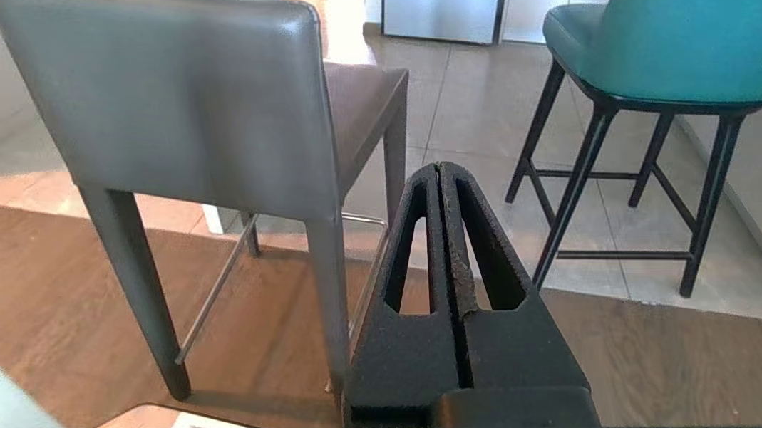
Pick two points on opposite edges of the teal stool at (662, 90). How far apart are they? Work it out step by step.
Actual span ~ 47.9 cm
Opposite edges: (543, 23), (739, 134)
Apparent span = sqrt((739 - 543)**2 + (134 - 23)**2) = 225 px
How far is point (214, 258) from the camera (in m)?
1.248
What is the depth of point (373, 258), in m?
1.277
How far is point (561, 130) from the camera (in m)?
1.864
